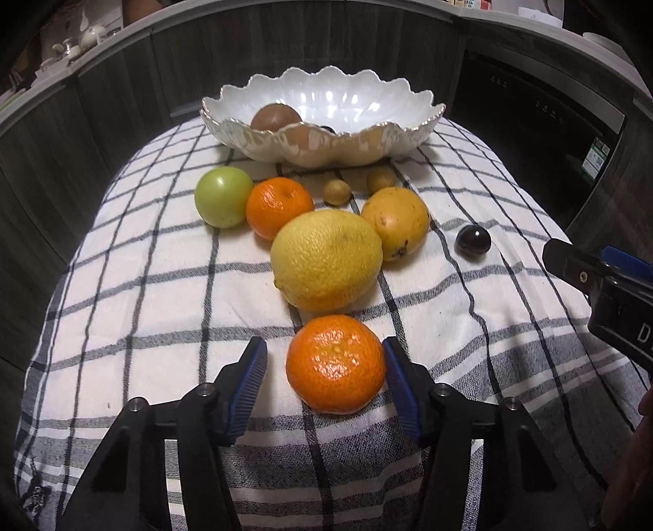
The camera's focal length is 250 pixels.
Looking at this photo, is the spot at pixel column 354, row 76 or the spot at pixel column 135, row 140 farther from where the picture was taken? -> the spot at pixel column 135, row 140
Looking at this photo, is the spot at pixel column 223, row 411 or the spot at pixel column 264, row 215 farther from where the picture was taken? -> the spot at pixel column 264, row 215
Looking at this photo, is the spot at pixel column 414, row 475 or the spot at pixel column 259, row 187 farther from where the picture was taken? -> the spot at pixel column 259, row 187
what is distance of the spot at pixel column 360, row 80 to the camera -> 30.8cm
